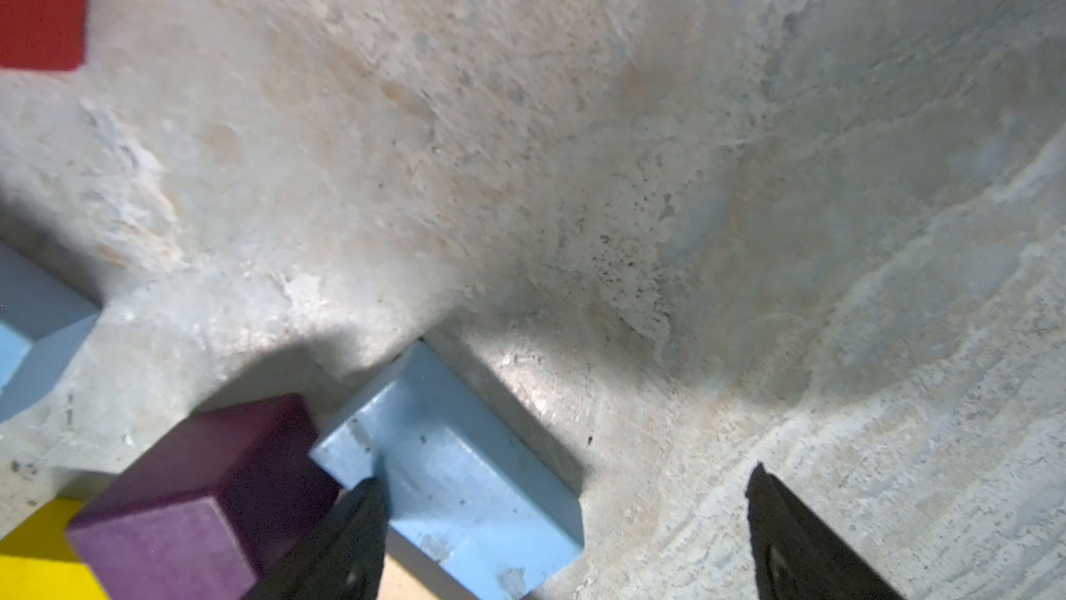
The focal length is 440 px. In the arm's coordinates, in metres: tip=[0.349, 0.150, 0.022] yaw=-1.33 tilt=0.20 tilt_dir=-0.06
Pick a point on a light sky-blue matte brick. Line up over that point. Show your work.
Light sky-blue matte brick: pixel (484, 508)
Spot straight below the gripper: (556, 440)
Offset right in the image ≈ -0.018 m
Offset up in the image ≈ -0.005 m
Image right, in the arm's axes = (cos(yaw), sin(yaw)) = (cos(-1.33), sin(-1.33)) = (0.238, -0.971)
Image up, in the arm's axes = (-sin(yaw), cos(yaw)) = (0.971, 0.238)
Move = offset right * image right + offset up * image up = -0.018 * (0.238, -0.971) + (-0.005) * (0.971, 0.238) = (-0.009, 0.016) m
New position = tip + move = (0.349, 0.150) + (-0.009, 0.016) = (0.340, 0.166) m
Length of the move = sqrt((-0.009)^2 + 0.016^2) = 0.018 m
Lined up before the move (within 0.02 m)? 0.018 < 0.02, so yes
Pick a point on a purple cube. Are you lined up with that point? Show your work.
Purple cube: pixel (215, 503)
Spot straight below the gripper: (556, 440)
Offset right in the image ≈ -0.063 m
Offset up in the image ≈ 0.012 m (measured parallel to the ground, though from here the point appears below the landing spot)
Image right, in the arm's axes = (cos(yaw), sin(yaw)) = (cos(-1.33), sin(-1.33)) = (0.238, -0.971)
Image up, in the arm's axes = (-sin(yaw), cos(yaw)) = (0.971, 0.238)
Move = offset right * image right + offset up * image up = -0.063 * (0.238, -0.971) + 0.012 * (0.971, 0.238) = (-0.003, 0.064) m
New position = tip + move = (0.349, 0.150) + (-0.003, 0.064) = (0.346, 0.214) m
Length of the move = sqrt((-0.003)^2 + 0.064^2) = 0.064 m
Lined up (within 0.02 m)? 0.064 >= 0.02, so no
